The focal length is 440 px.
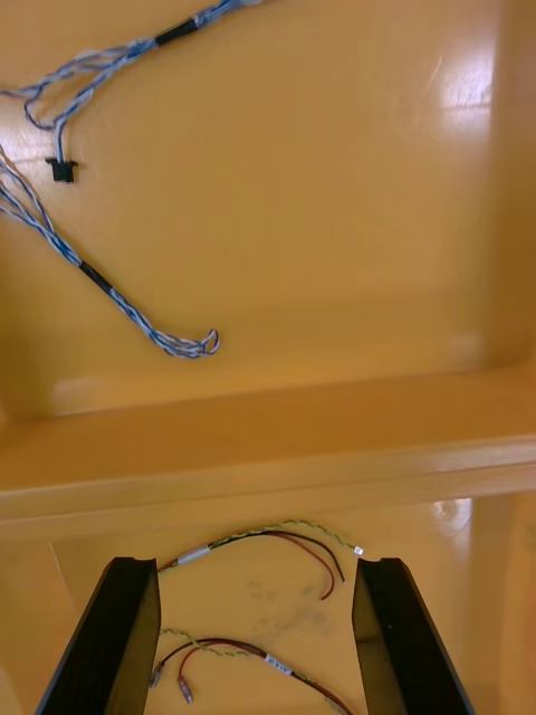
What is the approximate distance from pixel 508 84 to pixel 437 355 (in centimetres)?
13.3

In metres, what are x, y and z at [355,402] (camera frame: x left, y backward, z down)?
(-0.051, -0.231, 0.024)

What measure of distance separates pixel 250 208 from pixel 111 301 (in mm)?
87

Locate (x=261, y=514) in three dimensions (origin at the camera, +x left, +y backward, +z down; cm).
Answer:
(-0.1, -20.0, 7.1)

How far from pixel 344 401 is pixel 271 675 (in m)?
0.234

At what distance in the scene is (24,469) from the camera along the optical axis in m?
0.208

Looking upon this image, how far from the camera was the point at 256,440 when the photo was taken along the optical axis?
8.24 inches

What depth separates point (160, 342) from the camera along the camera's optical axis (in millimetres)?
231

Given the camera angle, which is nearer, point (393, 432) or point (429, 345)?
point (393, 432)

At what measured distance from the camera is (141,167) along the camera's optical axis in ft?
0.685

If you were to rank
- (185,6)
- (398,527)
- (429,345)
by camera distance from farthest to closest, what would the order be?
1. (398,527)
2. (429,345)
3. (185,6)

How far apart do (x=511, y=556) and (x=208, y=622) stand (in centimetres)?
21.1

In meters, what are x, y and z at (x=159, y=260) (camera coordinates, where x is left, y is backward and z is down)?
(0.051, -0.224, -0.049)

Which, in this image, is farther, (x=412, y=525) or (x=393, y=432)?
(x=412, y=525)

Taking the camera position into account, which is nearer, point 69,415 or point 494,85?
point 494,85

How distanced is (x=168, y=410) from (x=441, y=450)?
0.142m

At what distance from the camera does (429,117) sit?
8.05 inches

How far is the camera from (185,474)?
19.4 cm

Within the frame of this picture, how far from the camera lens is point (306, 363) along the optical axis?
9.62 inches

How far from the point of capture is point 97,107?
20.0cm

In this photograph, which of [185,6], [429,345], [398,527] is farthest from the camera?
[398,527]

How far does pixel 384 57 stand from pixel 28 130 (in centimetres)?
16.6

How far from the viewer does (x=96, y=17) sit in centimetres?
18.8
